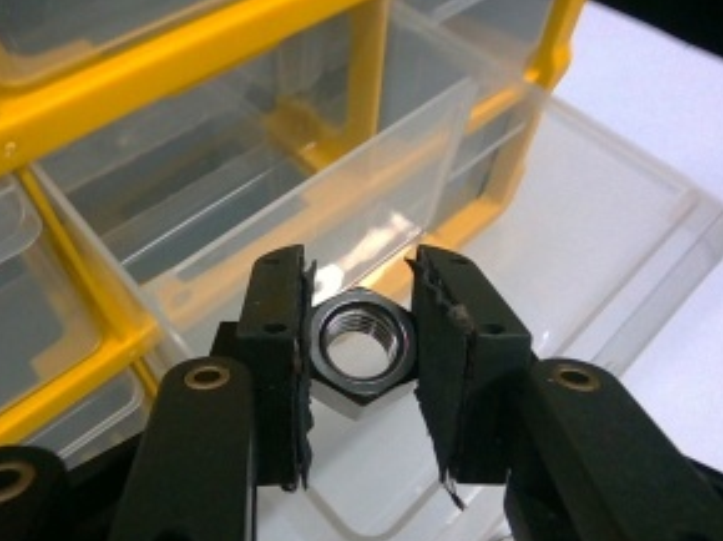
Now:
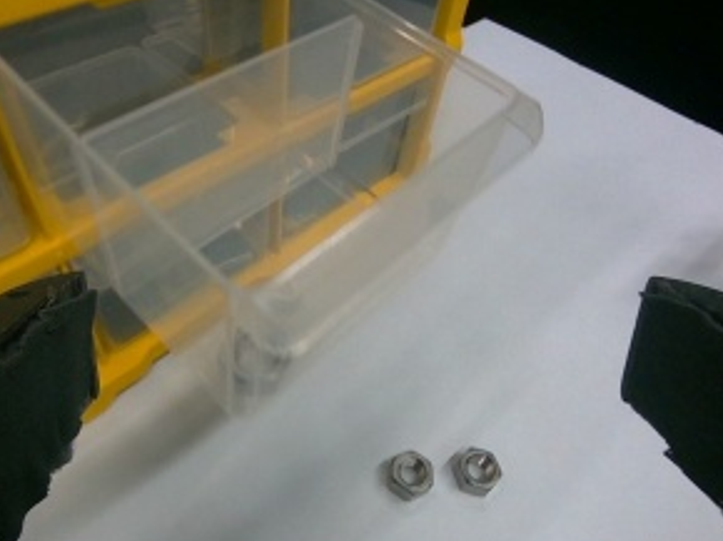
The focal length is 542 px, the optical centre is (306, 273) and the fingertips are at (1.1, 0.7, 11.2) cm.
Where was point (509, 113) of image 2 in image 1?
[686, 219]
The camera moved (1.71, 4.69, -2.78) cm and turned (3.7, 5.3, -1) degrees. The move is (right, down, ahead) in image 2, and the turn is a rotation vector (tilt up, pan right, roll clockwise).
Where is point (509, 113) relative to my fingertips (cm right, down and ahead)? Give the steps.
Match in image 1: (686, 219)
Lens distortion: small
Corrected for the turn = (686, 219) rotated by (-3.7, -5.3, 1) degrees = (615, 262)
Disparity in y = 262 − 113 = 149 px
Pixels from centre = 262 − 273 = -11 px
Depth = (focal length × move down − pixels from centre × move ahead) / disparity = (542 × 4.69 − (-11) × (-2.78)) / 149 = (2541.98 − 30.58) / 149 = 2511.4 / 149 = 16.9 cm
Right of the camera = (x − centre x) × depth / focal length = (509 − 306) × 16.9 / 542 = 6.3 cm
Down from the camera = (y − centre y) × depth / focal length = (113 − 273) × 16.9 / 542 = -5.0 cm
From the fingertips = (right, down, depth) − fingertips = (6.3, -5.0, 16.9) − (1.1, 0.7, 11.2) = (5.2, -5.7, 5.7) cm
Is that point where the fingertips would close? no
